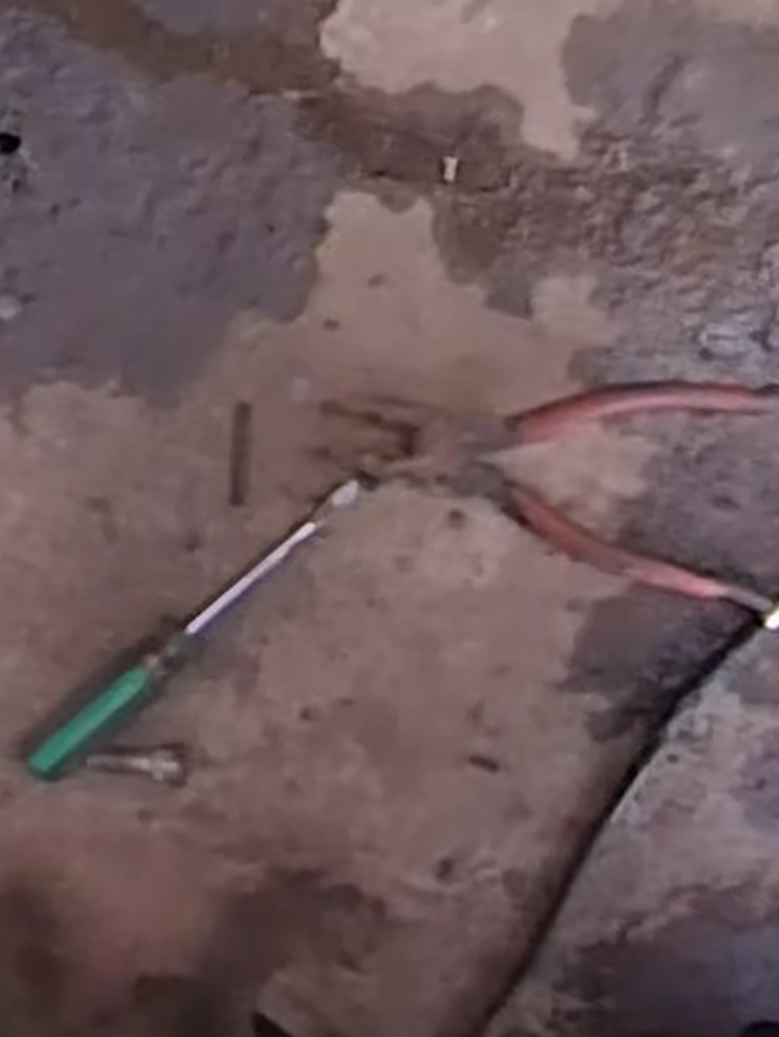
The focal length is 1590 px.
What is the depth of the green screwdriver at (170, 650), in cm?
69.8
